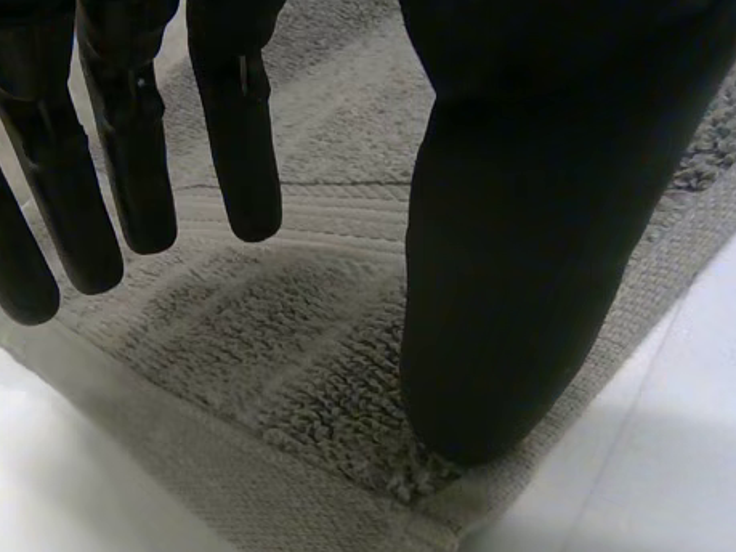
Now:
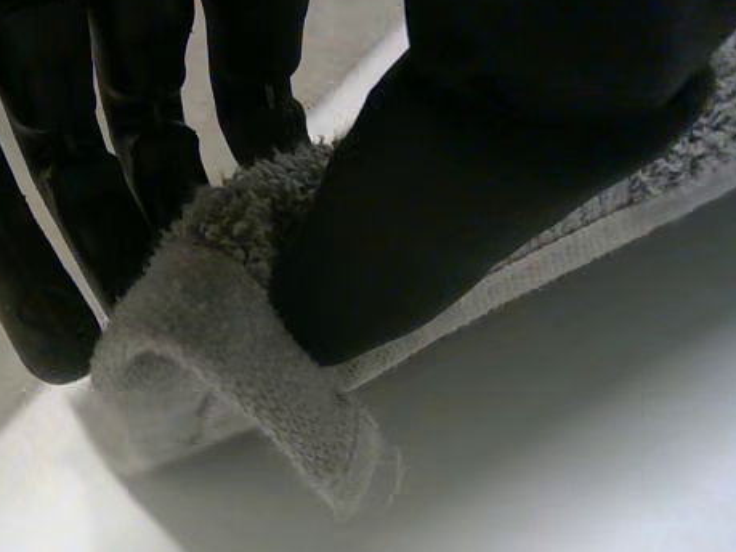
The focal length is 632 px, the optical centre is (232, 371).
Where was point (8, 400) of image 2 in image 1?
out of view
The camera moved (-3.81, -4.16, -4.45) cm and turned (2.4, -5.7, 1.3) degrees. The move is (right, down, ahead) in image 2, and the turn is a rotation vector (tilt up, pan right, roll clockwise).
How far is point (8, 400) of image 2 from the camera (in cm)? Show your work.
Same point in image 1: out of view, so can't triangulate
Estimated depth: about 58.0 cm
